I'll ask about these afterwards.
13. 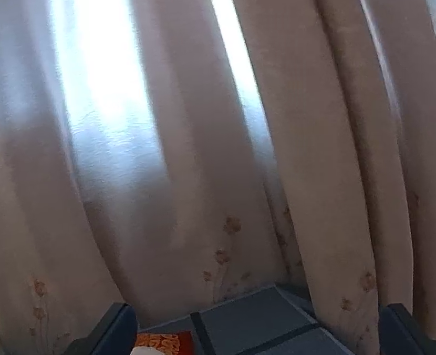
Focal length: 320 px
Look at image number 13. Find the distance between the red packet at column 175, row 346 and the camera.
257 mm

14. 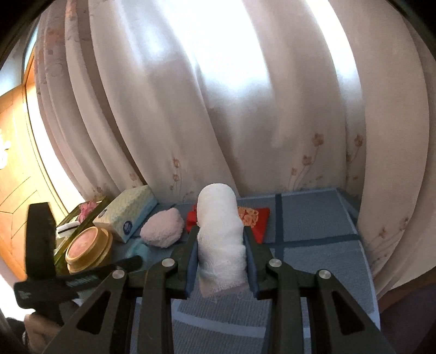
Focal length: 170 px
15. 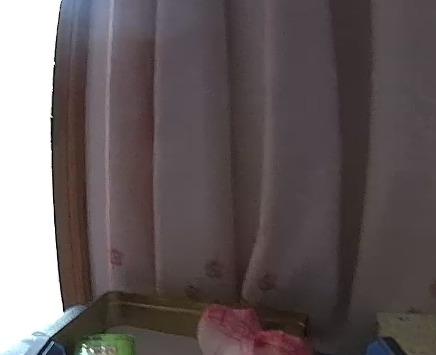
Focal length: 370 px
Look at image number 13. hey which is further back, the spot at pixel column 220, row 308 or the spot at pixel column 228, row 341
The spot at pixel column 220, row 308

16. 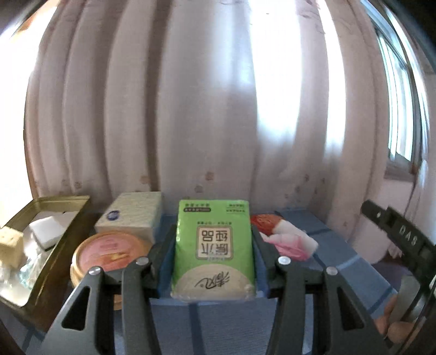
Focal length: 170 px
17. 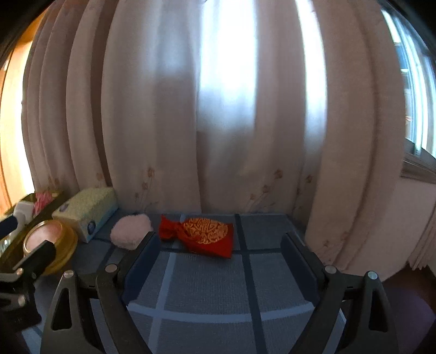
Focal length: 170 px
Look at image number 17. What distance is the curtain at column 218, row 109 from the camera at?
249 mm

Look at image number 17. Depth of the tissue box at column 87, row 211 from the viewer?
216 mm

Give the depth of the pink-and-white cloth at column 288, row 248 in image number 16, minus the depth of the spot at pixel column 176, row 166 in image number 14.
-99 mm

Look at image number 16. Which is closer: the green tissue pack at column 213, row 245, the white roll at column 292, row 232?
The green tissue pack

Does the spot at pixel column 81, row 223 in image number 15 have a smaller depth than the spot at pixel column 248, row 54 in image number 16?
No

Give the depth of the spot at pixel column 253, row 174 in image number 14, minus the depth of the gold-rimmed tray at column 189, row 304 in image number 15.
-50 mm

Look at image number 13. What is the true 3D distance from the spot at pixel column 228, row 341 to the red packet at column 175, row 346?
55 mm

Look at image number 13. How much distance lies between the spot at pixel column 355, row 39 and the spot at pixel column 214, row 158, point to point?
180 mm

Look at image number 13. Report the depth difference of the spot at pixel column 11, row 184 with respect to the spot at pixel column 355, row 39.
76 mm

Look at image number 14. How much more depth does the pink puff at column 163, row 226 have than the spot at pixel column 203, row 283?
146 mm

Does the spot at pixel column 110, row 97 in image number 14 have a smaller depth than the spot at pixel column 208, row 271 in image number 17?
No

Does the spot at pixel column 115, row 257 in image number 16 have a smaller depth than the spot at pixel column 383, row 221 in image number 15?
Yes

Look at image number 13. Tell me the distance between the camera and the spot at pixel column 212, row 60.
311 mm

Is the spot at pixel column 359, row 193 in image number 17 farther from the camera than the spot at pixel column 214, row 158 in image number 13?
No

